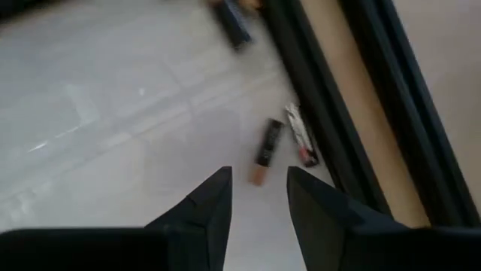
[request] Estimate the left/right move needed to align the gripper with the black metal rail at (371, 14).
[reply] 7 cm to the right
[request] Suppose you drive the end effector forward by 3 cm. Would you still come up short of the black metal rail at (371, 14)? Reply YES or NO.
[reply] YES
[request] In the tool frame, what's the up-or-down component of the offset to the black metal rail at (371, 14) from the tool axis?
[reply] 7 cm up
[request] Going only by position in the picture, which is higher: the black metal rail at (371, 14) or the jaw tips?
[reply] the black metal rail at (371, 14)
